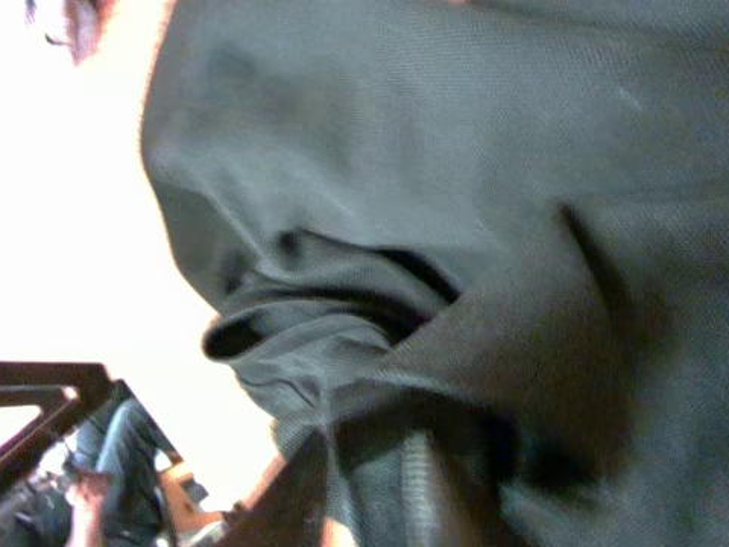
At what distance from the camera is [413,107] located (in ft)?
0.42

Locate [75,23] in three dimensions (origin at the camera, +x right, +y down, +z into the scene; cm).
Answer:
(-20.9, -18.1, 35.5)

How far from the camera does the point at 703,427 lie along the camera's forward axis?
8.9 cm

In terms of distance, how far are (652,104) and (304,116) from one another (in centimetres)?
9.6

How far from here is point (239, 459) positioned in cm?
42.2

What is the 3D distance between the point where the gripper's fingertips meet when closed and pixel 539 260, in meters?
0.05

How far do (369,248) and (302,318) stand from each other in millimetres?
34

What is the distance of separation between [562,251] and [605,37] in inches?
1.68

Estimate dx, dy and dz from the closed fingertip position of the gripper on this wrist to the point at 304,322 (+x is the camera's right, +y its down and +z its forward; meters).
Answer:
(-0.022, -0.017, 0.077)

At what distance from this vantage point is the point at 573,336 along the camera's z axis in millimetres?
91

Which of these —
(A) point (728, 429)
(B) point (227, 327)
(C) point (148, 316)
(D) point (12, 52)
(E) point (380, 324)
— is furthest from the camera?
(D) point (12, 52)

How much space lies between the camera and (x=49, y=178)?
2.154ft

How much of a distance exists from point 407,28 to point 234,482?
17.27 inches

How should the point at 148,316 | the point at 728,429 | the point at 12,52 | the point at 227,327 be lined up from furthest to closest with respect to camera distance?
the point at 12,52 > the point at 148,316 > the point at 227,327 > the point at 728,429

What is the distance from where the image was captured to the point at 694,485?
3.57 inches

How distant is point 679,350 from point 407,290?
0.09 m

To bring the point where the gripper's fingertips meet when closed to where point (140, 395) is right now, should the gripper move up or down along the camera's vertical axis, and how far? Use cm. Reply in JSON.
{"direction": "down", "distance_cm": 13.2}

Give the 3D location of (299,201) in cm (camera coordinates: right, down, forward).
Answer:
(-2.2, -2.4, 16.6)

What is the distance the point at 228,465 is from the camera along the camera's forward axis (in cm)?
45.2

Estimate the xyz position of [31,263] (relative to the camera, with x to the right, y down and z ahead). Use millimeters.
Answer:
(-464, -14, 686)

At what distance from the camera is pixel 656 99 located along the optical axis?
9.1 centimetres

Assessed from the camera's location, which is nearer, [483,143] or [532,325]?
[532,325]

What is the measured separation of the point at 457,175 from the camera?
12.5 cm

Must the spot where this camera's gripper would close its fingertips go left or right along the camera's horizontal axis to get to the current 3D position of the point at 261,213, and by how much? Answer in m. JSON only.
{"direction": "left", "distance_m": 0.039}

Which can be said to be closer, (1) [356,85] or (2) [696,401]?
(2) [696,401]

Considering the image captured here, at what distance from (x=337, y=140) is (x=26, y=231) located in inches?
27.24
